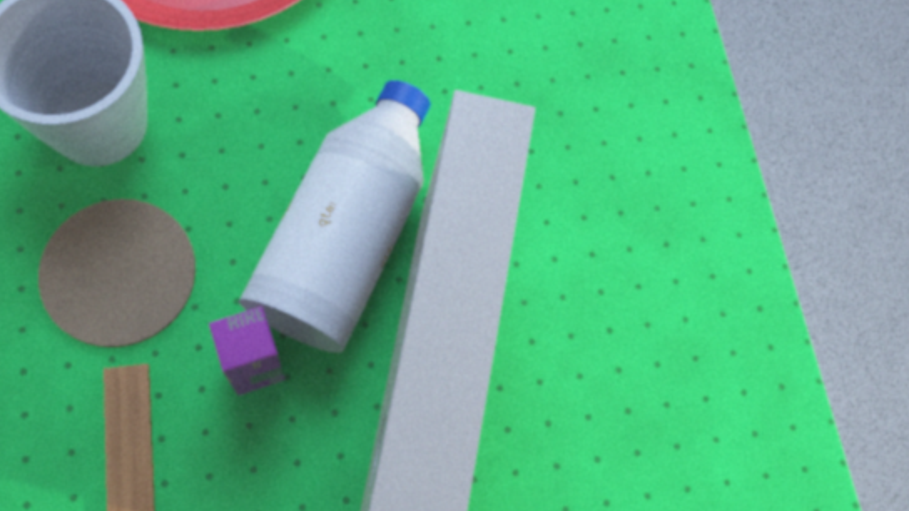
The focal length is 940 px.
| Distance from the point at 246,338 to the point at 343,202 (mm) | 90 mm |
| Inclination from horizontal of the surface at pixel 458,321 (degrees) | 0° |
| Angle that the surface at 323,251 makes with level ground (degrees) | 3° |
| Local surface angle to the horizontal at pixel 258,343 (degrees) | 0° |
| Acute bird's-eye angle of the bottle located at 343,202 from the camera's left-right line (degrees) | 67° |
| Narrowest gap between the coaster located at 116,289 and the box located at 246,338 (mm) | 35 mm |
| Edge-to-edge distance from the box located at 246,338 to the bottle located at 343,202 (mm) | 5 mm |
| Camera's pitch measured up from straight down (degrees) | 18° |
